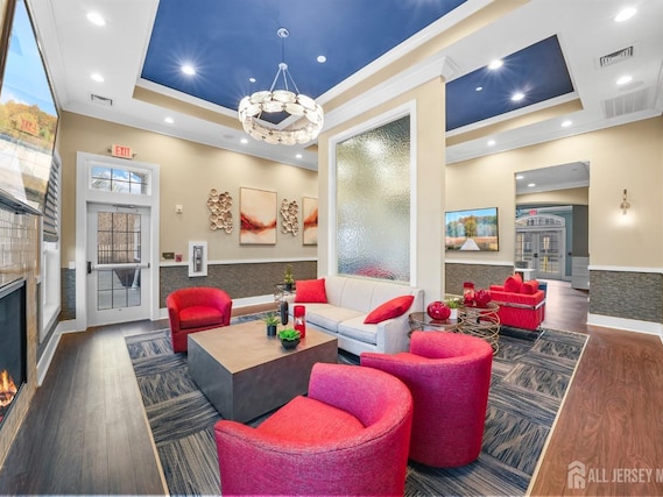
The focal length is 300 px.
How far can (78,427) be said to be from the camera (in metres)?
2.09

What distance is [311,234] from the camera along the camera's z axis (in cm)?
740

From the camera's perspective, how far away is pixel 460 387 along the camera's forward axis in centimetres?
169

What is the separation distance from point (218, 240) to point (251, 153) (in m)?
1.93

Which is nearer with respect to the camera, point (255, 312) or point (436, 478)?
point (436, 478)

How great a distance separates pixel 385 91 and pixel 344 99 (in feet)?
2.25

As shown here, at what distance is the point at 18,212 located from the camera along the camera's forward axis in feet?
6.84

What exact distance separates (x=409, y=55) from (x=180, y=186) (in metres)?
4.12

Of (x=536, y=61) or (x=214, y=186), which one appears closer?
(x=536, y=61)

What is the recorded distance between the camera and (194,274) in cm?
540

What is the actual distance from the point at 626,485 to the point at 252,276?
5614 mm

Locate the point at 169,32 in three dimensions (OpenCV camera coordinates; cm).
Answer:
(-176, -235, 320)

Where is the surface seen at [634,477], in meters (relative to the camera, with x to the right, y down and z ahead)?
(1.73, 1.31, 1.82)

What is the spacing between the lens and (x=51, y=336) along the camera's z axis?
3478mm

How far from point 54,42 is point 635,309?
8.23 m

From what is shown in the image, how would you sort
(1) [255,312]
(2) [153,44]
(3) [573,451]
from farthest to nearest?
(1) [255,312] → (2) [153,44] → (3) [573,451]

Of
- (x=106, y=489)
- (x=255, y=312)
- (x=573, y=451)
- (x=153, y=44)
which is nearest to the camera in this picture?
(x=106, y=489)

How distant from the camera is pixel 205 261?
5.55m

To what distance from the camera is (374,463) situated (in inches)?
41.3

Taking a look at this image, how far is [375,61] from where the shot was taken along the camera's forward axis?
383 cm

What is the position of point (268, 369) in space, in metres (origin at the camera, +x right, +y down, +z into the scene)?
(-0.49, 0.93, 2.30)

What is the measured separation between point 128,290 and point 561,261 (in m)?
13.1

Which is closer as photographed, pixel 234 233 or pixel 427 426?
pixel 427 426
